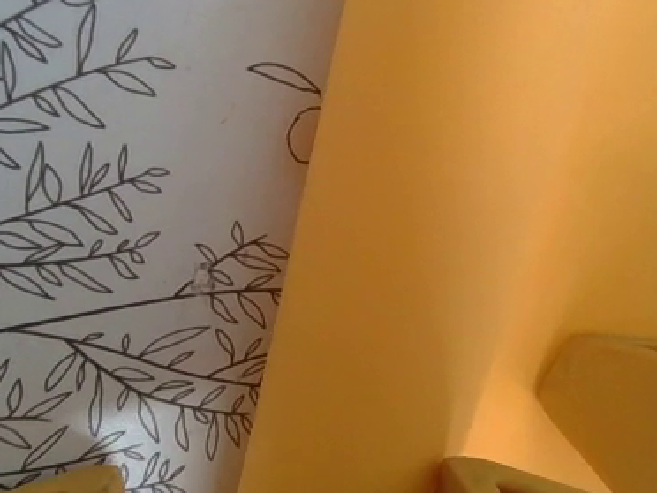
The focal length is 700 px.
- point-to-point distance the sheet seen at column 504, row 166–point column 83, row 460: 69 millimeters.
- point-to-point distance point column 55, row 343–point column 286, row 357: 30 millimeters.
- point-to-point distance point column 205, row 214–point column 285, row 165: 13 millimeters.
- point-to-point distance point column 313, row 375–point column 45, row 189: 42 millimeters.
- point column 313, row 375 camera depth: 94 millimeters.
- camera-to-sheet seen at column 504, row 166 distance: 99 millimeters.
